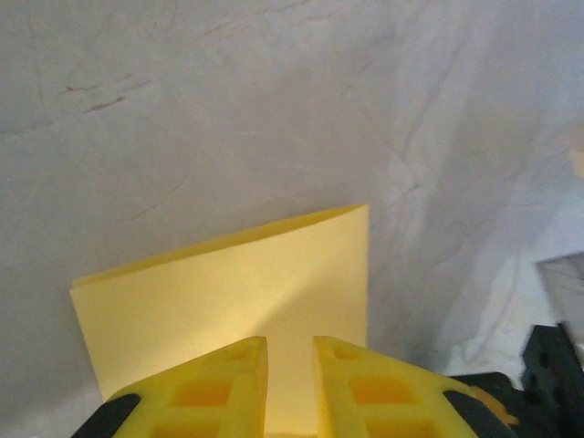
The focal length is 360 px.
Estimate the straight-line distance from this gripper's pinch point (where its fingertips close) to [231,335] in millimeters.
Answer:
29

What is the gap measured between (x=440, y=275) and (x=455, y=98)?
88 mm

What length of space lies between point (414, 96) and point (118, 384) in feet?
0.487

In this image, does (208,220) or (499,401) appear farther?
(499,401)

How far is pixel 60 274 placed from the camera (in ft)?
0.277

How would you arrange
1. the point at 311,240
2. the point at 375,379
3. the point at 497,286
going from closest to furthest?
the point at 375,379 → the point at 311,240 → the point at 497,286

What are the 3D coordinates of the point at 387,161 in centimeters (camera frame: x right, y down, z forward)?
(4.1, -2.4, 14.6)

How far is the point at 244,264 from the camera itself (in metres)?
0.113

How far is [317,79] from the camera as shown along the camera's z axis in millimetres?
119

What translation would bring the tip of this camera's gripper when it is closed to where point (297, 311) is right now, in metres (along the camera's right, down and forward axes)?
(0.003, -0.002, 0.036)

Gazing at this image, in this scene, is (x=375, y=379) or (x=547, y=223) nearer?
(x=375, y=379)

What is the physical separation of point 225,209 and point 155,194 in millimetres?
21

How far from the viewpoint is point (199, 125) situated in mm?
98

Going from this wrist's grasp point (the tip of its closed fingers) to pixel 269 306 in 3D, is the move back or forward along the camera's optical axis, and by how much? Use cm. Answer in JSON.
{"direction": "forward", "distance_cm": 2.9}

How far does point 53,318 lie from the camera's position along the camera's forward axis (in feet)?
0.279

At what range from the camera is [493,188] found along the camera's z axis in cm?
20.4

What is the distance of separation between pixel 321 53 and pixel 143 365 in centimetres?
11.1

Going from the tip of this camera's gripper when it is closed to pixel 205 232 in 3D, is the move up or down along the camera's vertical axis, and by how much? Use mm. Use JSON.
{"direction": "up", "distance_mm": 32}

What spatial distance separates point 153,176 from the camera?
0.306 ft

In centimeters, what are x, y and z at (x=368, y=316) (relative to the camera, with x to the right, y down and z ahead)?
(3.5, 4.2, 15.5)

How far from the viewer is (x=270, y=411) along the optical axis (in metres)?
0.130

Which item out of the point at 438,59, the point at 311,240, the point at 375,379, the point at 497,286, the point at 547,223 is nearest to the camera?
the point at 375,379

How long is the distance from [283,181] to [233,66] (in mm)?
38

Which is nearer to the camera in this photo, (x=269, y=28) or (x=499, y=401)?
(x=269, y=28)

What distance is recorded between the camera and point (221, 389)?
0.233ft

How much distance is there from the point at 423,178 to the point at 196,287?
0.113 m

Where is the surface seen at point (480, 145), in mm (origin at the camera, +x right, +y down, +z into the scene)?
(102, -39, 187)
